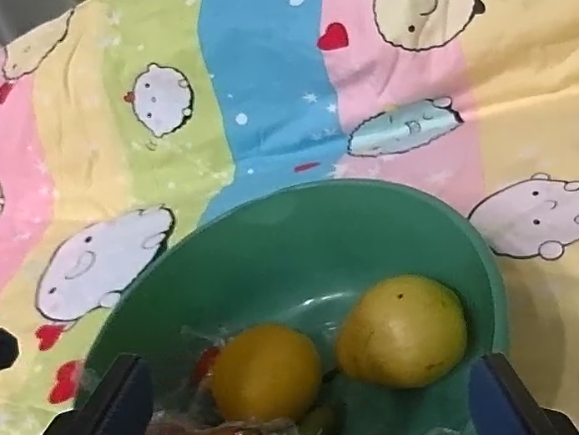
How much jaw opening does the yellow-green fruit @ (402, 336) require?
6.0 centimeters
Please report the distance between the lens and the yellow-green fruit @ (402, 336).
22.4 centimeters
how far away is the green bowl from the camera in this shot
30.1 centimeters
